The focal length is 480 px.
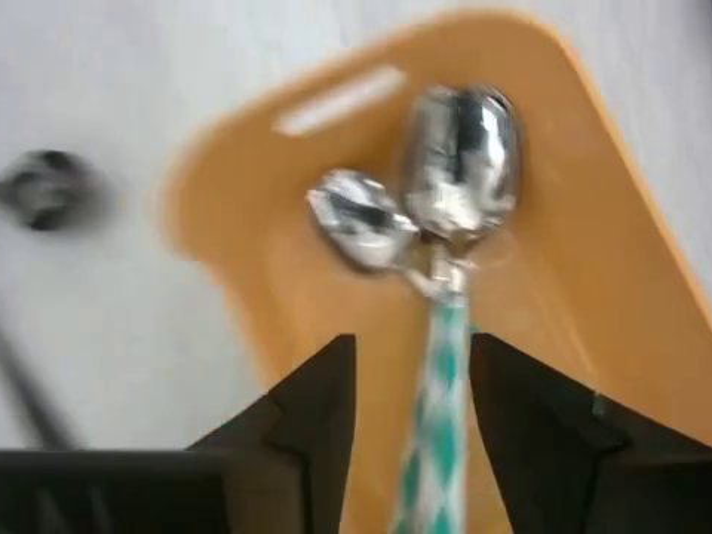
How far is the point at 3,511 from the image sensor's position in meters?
0.036

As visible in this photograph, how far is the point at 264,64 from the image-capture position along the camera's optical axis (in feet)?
0.787

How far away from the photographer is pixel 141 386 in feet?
0.739

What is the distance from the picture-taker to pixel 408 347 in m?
0.212

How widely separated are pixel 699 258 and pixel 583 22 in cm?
12.6

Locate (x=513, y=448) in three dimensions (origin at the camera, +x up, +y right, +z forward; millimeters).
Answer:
(-31, 27, 81)

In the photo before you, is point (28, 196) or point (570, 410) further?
point (28, 196)

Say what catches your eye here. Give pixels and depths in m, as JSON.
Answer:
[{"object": "teal-handled spoon", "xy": [460, 149], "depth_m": 0.177}]

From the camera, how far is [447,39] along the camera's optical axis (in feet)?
0.516

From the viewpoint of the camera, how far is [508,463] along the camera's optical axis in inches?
3.30

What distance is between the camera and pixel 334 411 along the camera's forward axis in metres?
0.074

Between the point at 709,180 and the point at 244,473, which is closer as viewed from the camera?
the point at 244,473

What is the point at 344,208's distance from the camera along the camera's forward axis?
19.4 cm

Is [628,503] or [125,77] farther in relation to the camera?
[125,77]

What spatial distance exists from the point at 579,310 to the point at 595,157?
0.068 metres

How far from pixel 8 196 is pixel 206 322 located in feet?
0.364

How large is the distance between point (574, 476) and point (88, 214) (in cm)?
24.2

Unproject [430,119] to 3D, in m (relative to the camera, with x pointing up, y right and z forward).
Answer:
(0.055, 0.028, 0.179)
